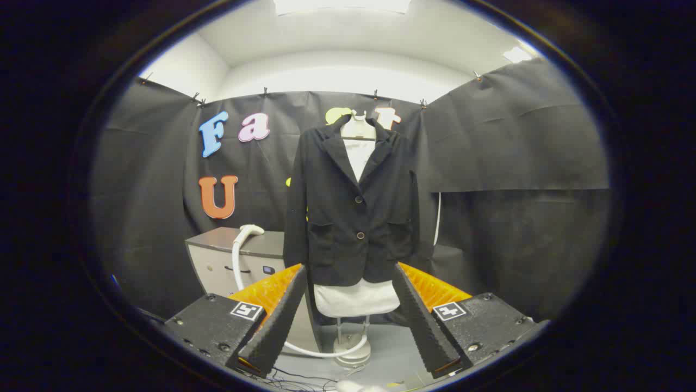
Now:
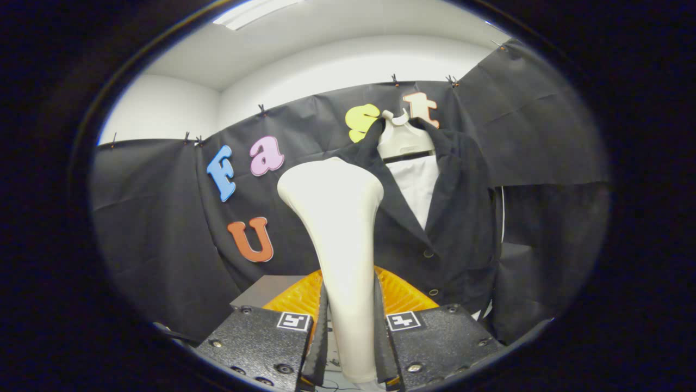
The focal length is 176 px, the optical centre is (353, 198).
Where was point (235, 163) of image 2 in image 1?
[227, 127]
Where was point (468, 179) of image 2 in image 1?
[394, 159]
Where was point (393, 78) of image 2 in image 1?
[375, 93]
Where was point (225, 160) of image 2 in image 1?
[219, 123]
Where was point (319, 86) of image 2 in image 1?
[313, 84]
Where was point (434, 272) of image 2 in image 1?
[359, 215]
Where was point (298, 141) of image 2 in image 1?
[284, 122]
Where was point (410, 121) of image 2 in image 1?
[366, 119]
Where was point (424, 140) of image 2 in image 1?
[372, 132]
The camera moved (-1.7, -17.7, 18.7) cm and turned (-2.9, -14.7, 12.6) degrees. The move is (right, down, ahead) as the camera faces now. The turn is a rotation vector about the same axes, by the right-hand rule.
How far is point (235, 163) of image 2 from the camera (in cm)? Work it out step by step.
In image 1: (227, 127)
Lens distortion: too large to triangulate
Depth ≈ 80.3 cm
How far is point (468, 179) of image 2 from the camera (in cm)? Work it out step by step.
In image 1: (394, 159)
Lens distortion: too large to triangulate
Depth ≈ 33.5 cm
